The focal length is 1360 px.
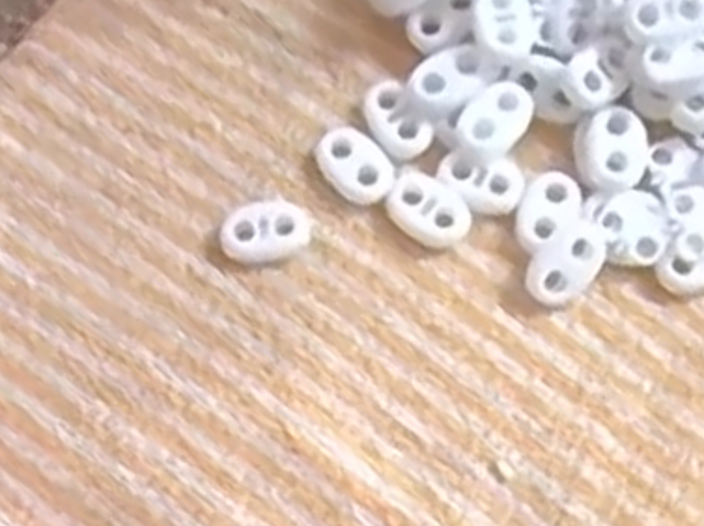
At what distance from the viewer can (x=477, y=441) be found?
1.079ft

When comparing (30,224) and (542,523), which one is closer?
(542,523)

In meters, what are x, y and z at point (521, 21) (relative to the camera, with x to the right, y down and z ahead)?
(0.044, -0.062, 0.350)

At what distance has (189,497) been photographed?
0.328m

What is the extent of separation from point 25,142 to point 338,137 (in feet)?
0.278

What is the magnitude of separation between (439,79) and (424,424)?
3.52 inches

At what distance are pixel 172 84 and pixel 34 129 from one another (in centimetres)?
3.9

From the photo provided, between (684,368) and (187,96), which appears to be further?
(187,96)

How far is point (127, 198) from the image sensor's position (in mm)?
358

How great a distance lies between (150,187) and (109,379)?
5.3 cm

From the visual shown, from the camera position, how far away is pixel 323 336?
1.123 ft

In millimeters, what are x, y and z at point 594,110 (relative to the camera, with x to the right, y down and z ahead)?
(62, -39, 345)

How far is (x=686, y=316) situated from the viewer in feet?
1.110

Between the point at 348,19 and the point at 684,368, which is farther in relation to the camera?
the point at 348,19

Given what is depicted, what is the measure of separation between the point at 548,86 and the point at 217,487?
13.2 cm

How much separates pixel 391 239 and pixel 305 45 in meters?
0.060

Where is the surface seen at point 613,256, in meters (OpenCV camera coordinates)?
(0.065, -0.002, 0.337)

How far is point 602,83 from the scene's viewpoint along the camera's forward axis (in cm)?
34.4

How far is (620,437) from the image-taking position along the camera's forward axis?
328mm

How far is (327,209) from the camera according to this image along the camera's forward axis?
35.3cm

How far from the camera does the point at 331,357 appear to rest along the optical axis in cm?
34.0
